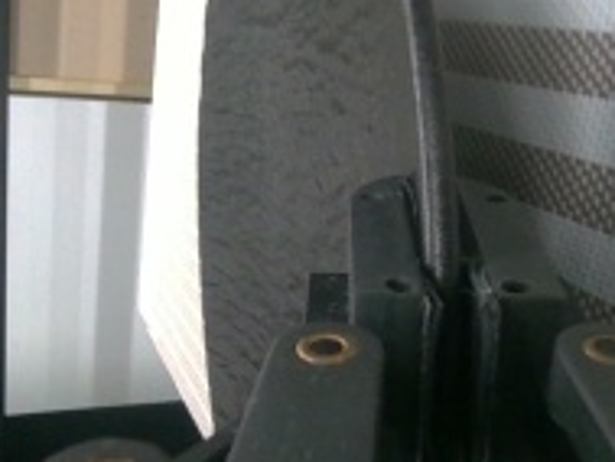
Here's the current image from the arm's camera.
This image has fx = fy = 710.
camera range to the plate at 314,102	17 cm
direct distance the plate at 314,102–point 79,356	147 cm
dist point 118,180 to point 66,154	11 cm
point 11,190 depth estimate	139 cm
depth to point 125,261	150 cm
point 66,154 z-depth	140 cm
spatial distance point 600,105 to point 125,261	145 cm
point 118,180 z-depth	145 cm
